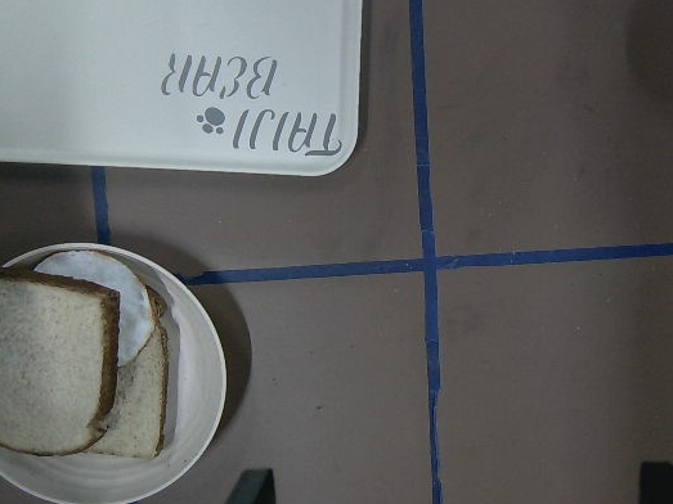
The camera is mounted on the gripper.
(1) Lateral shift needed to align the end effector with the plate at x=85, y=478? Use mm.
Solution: Looks like 262mm left.
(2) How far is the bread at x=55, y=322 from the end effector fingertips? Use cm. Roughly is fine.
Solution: Around 36cm, I'd say.
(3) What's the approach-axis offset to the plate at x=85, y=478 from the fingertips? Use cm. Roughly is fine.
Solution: I'd say 28cm.
